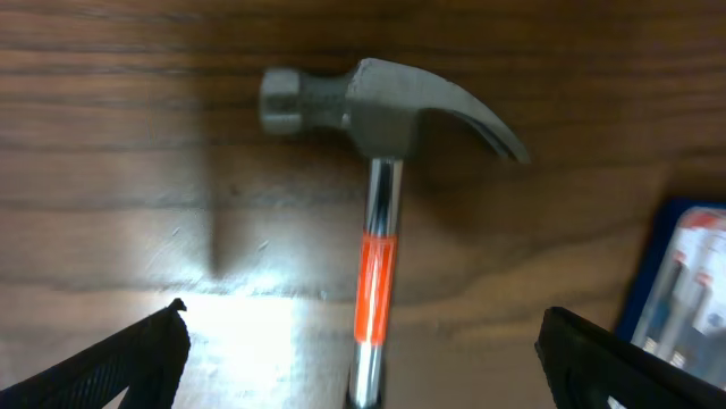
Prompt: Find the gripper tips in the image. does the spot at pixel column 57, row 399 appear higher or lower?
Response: The spot at pixel column 57, row 399 is lower in the image.

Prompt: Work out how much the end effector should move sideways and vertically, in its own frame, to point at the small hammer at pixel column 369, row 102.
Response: Go 0.1 in to the right and 2.2 in up.

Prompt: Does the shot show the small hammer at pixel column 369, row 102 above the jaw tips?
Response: Yes.

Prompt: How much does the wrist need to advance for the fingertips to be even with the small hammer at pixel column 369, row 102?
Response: The small hammer at pixel column 369, row 102: 0.9 in.

